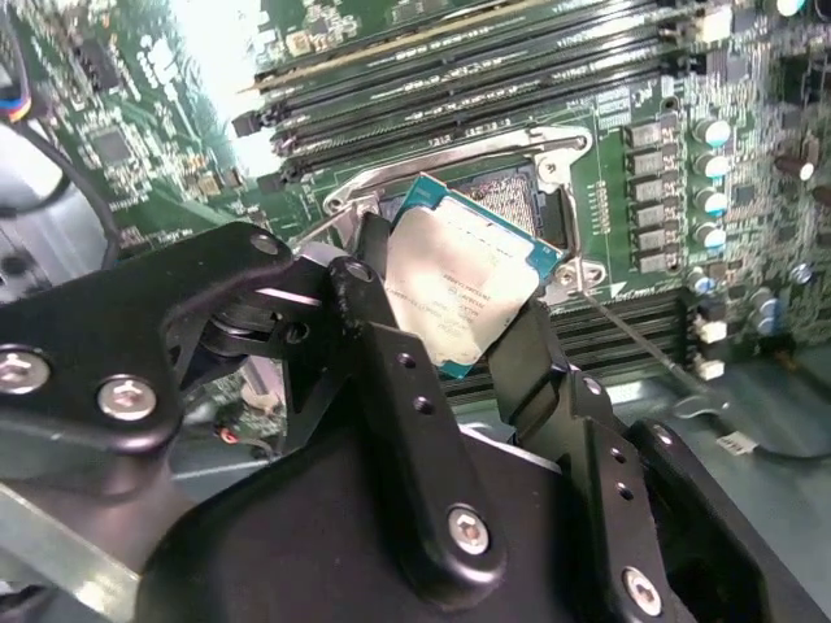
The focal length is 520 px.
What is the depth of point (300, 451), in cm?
7.5
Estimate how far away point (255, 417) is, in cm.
26.4
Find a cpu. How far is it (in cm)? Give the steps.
Pixel: (461, 292)
Edges: (396, 215), (512, 321)
Size in the image = √((512 - 396)² + (321 - 215)²) = 157 px
Physical size ≈ 4.6 cm
Distance = focal length × physical size / size in the image = 520 × 4.6 / 157 = 15.2 cm
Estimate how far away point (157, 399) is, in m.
0.07
